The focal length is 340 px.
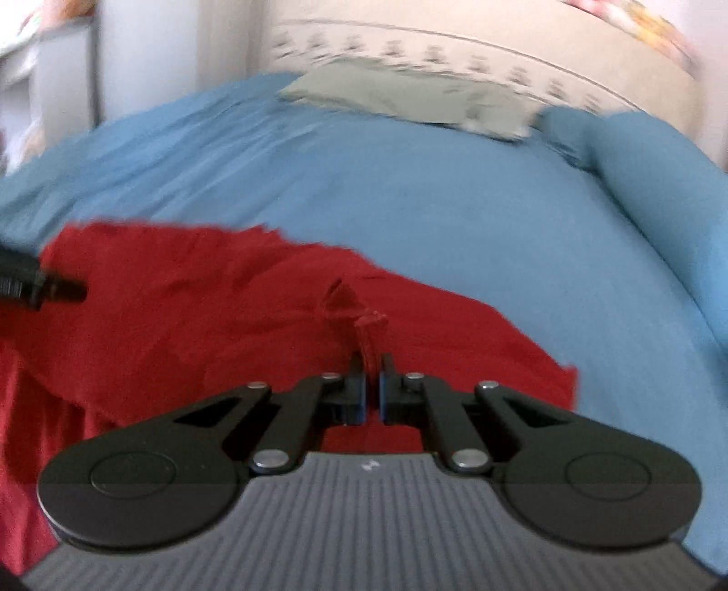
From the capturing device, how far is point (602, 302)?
302mm

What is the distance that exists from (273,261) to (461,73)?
3.744 feet

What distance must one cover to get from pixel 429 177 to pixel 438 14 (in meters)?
0.899

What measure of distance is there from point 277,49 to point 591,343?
1.462 metres

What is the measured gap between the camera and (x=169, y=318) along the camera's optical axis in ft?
0.640

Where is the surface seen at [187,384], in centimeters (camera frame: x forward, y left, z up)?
(16.4, 10.5, -5.3)

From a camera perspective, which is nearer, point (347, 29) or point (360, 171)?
point (360, 171)

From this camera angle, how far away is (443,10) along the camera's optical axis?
2.858 feet

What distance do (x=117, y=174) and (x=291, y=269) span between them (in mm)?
417

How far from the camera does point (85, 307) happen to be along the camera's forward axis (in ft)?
0.607

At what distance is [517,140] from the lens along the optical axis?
0.813m

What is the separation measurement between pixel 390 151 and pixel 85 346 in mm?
567

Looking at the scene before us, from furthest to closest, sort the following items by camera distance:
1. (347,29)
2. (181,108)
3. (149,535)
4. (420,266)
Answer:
1. (347,29)
2. (181,108)
3. (420,266)
4. (149,535)

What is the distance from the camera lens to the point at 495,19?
0.840 m

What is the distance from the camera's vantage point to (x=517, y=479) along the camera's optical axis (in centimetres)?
4.9

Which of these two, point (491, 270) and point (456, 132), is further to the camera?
point (456, 132)

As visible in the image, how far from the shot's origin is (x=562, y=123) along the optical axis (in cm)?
84.8

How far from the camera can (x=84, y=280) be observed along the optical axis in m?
0.201

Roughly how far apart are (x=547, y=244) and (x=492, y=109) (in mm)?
619

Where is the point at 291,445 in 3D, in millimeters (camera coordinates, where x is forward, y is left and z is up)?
(61, 16, -31)

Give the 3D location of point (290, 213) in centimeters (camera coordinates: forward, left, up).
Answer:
(36.0, 9.2, 8.5)

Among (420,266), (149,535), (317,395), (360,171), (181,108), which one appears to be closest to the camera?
(149,535)

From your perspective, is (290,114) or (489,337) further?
(290,114)
